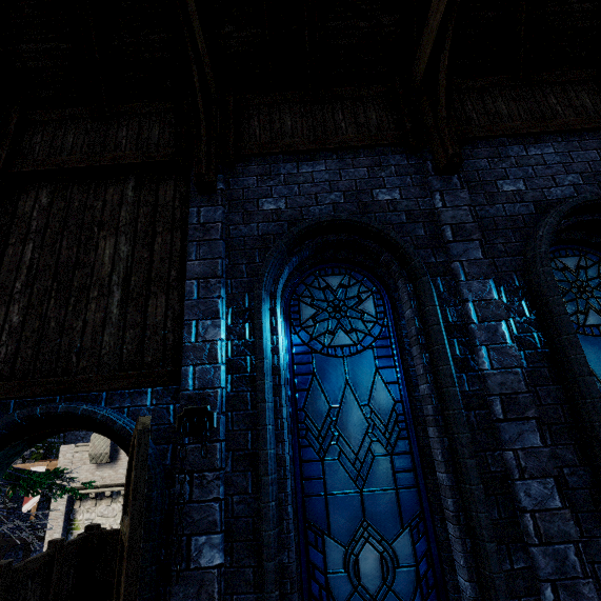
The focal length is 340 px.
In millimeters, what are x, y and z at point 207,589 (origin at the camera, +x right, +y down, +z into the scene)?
(-752, 2354, 2724)

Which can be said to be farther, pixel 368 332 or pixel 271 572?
pixel 368 332

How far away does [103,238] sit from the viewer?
13.6 ft

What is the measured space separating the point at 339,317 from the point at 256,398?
4.75ft

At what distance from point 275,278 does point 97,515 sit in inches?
1017

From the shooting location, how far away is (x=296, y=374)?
3.82 metres

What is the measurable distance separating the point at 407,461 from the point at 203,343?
2.43 metres

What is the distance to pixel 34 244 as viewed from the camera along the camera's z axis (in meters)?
4.12

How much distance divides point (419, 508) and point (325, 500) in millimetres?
921

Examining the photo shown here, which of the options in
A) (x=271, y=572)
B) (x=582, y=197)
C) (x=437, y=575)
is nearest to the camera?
(x=271, y=572)

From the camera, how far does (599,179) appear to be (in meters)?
4.26

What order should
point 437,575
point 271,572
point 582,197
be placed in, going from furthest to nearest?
point 582,197 → point 437,575 → point 271,572

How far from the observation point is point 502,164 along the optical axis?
4371 mm

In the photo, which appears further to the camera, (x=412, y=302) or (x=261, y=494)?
(x=412, y=302)

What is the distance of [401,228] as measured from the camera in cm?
404

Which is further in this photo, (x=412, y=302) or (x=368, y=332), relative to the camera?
(x=368, y=332)

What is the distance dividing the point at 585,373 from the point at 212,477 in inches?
140

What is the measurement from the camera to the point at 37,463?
23.0 m

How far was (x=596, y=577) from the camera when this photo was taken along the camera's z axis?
109 inches

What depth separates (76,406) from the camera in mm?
3306

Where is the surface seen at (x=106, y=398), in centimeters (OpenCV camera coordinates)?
(-200, 101, 346)

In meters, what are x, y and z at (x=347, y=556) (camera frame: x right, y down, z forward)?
(0.45, 2.42, 3.18)

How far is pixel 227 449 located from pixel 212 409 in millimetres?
399
